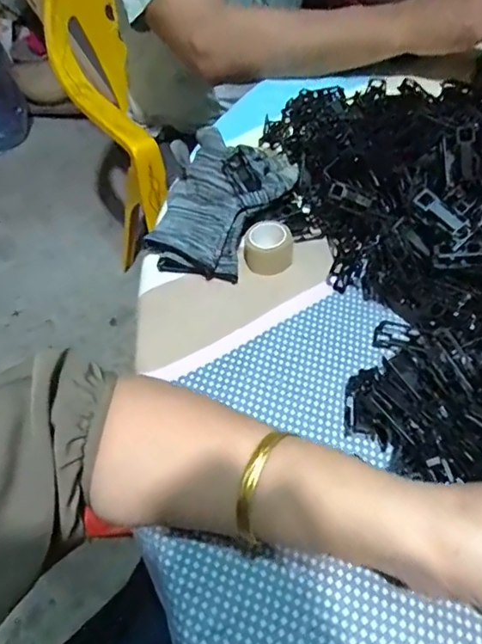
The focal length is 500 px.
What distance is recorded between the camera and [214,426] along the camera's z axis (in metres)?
0.26

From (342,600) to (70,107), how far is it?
2.38m

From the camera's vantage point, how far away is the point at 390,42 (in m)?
0.59

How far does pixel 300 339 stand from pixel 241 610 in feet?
0.57

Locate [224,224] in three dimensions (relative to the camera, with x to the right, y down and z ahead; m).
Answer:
(-0.013, -0.077, 0.398)

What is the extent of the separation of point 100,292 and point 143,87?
0.79m

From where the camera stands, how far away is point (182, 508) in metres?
0.26

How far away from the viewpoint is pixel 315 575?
0.883 ft

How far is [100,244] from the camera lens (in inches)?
67.70

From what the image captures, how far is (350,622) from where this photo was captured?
0.26 m

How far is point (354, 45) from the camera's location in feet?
1.97

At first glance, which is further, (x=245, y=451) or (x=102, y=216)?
(x=102, y=216)

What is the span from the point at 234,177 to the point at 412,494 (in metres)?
0.29

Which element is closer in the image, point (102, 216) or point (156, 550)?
point (156, 550)

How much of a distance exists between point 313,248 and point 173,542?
0.25m

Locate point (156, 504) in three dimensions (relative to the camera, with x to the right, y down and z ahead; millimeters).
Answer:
(-43, 92, 257)

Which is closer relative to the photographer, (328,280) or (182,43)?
(328,280)

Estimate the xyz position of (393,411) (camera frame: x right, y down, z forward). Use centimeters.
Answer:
(9.3, 5.5, 30.9)

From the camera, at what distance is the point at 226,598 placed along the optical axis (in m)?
0.27

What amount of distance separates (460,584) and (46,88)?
92.91 inches

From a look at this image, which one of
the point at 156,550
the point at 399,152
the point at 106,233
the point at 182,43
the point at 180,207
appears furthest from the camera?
the point at 106,233

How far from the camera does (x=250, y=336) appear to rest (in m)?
0.36

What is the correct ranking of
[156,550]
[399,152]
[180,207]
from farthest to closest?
[180,207], [399,152], [156,550]
